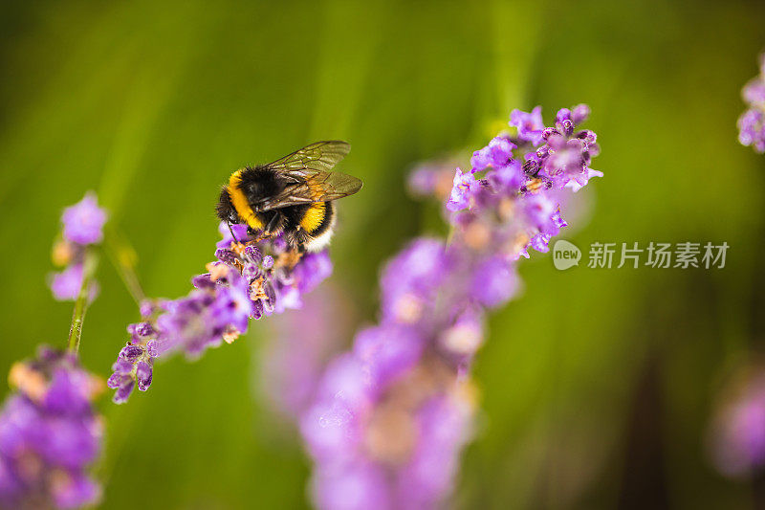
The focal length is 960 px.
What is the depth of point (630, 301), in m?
0.182
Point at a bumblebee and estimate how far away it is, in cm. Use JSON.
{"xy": [290, 196], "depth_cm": 12.2}
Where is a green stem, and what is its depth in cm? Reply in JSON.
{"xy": [82, 299], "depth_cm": 11.4}
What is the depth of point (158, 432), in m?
0.181
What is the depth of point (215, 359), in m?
0.183
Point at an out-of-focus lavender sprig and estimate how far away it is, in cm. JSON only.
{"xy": [218, 304], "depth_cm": 10.5}
